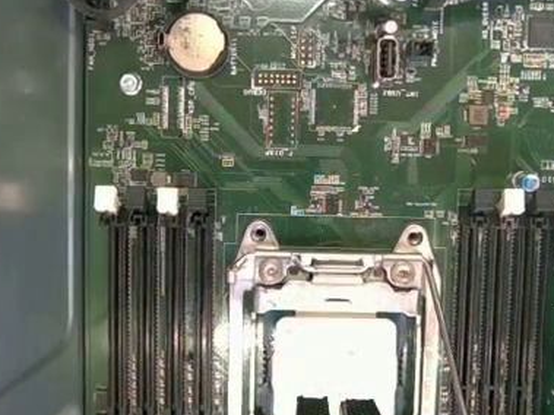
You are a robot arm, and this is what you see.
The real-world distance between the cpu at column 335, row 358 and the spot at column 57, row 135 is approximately 4.8 in.
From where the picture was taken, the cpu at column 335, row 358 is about 8.1 in away.
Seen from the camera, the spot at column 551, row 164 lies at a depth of 8.1 in.
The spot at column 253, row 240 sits 8.3 in from the camera.
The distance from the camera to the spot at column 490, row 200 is 7.7 in.
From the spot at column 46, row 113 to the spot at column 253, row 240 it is 3.2 in.
